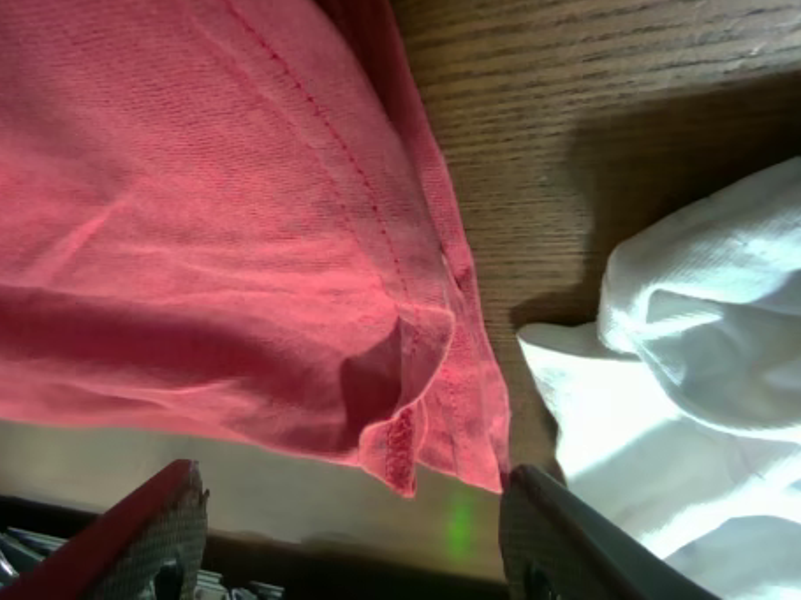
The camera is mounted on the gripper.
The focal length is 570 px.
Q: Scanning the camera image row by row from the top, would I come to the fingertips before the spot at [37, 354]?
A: no
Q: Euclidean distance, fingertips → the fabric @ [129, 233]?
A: ~7.8 cm
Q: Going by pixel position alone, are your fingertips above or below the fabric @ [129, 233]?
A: below
